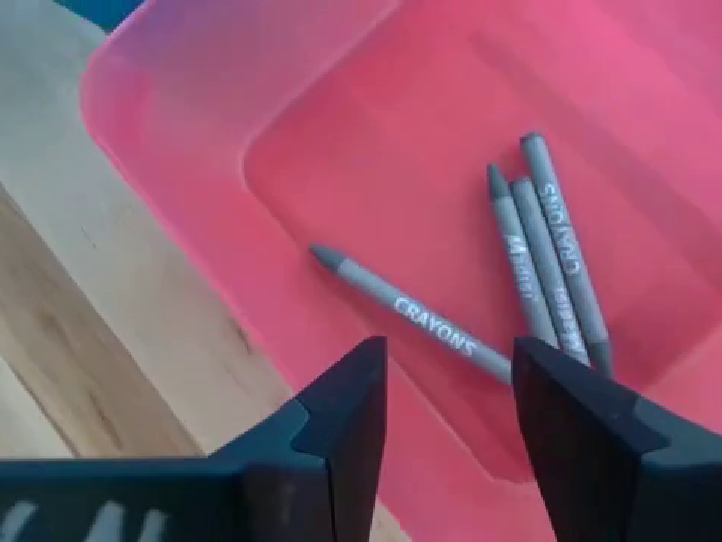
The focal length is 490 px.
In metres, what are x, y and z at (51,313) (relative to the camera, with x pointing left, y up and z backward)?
(0.126, -0.018, -0.212)

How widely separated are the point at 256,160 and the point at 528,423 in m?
0.15

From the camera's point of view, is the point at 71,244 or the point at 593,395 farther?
the point at 71,244

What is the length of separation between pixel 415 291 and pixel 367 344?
0.265ft

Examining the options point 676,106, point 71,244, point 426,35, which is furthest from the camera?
point 71,244

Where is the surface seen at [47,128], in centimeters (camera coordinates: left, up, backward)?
(13.3, 6.1, -22.1)

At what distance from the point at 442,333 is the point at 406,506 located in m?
0.06

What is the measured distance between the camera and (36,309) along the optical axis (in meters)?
0.21

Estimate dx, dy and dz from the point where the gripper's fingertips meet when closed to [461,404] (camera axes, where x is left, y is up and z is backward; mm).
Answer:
(-14, -28, -63)

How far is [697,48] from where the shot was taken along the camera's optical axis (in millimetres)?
161

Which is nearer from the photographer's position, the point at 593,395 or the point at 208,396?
the point at 593,395

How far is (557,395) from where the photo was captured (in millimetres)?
79

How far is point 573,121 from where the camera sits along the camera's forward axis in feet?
0.55

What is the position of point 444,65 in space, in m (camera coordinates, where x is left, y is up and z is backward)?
(-0.032, 0.078, -0.182)

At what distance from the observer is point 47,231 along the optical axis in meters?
0.22

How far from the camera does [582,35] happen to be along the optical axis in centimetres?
17.1

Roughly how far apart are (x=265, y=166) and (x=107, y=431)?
4.77 inches

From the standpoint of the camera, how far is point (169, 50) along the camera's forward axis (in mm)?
147

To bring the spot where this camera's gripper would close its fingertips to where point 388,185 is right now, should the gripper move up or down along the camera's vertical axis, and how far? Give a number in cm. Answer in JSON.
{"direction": "up", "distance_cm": 5.1}

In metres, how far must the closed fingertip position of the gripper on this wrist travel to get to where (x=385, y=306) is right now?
0.07

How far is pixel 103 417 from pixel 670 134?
0.24 m

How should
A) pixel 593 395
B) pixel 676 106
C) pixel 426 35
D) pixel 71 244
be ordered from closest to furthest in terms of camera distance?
1. pixel 593 395
2. pixel 676 106
3. pixel 426 35
4. pixel 71 244

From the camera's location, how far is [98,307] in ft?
0.68

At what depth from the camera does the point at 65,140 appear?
8.58 inches

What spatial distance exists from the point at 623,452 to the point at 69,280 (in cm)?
21.6

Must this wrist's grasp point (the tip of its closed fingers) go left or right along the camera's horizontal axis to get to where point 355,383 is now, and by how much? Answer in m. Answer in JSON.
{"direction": "left", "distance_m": 0.022}

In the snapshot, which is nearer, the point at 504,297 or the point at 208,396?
the point at 504,297
